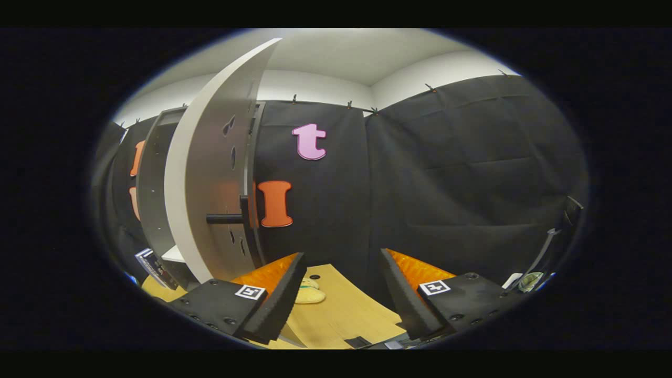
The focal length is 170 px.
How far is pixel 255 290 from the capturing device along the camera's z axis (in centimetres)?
7.5

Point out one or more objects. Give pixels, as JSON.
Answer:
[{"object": "wooden table", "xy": [341, 309]}, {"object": "cabinet", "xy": [152, 194]}, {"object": "dark bar handle", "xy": [224, 218]}]

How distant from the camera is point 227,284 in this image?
0.07m

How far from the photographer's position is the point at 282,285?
0.309ft

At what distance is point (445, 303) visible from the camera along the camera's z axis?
0.06 m

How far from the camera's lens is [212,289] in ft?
0.21
